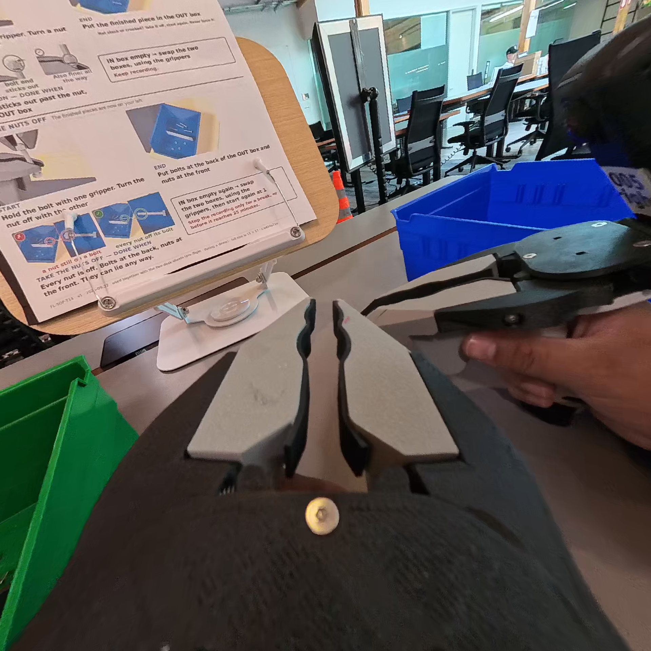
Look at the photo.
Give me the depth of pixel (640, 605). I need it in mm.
125 mm
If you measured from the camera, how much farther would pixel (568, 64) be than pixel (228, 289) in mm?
1033 mm
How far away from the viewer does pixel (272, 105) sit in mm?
313 mm
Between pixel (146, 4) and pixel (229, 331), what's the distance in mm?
356 mm
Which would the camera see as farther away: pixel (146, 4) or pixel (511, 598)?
pixel (146, 4)
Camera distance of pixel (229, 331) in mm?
386 mm
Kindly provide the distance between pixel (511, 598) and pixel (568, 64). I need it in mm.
2528 mm
